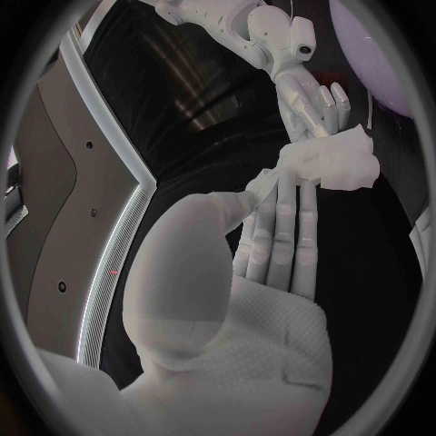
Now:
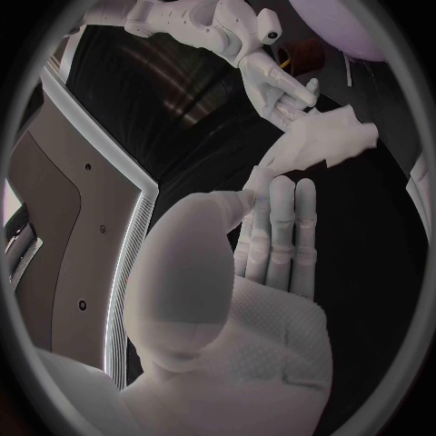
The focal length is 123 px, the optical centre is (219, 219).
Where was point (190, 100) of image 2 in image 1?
[200, 106]
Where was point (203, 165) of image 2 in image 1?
[205, 173]
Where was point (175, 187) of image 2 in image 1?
[174, 189]
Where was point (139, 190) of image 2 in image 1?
[137, 182]
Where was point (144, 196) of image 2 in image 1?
[141, 190]
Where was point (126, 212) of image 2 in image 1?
[120, 201]
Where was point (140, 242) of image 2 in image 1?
[130, 235]
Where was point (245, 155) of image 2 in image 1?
[249, 173]
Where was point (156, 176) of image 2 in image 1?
[156, 172]
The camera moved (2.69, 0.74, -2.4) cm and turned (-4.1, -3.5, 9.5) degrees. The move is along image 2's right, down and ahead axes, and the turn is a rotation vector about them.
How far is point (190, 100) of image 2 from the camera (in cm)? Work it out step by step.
Same point in image 1: (200, 106)
Lens distortion: too large to triangulate
Estimated depth ≈ 95.5 cm
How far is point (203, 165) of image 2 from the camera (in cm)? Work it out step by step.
Same point in image 1: (205, 173)
Lens distortion: too large to triangulate
Estimated depth ≈ 109.7 cm
